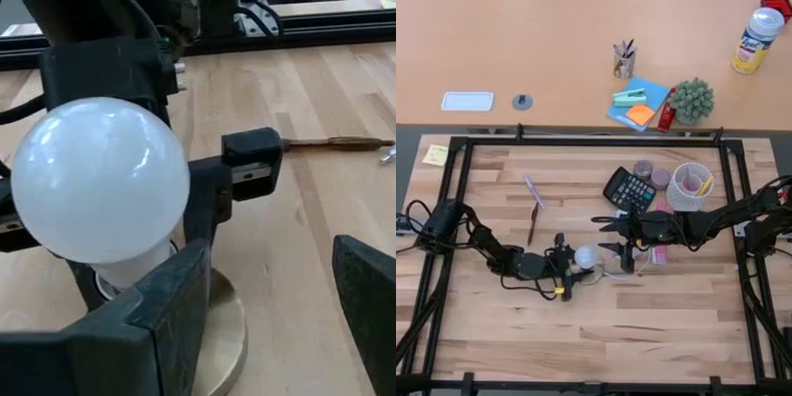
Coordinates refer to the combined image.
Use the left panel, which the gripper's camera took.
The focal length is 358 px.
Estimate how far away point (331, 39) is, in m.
0.50
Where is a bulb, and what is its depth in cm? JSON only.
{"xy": [100, 180], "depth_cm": 11.0}
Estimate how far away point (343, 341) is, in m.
0.21
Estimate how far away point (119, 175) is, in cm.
11.1
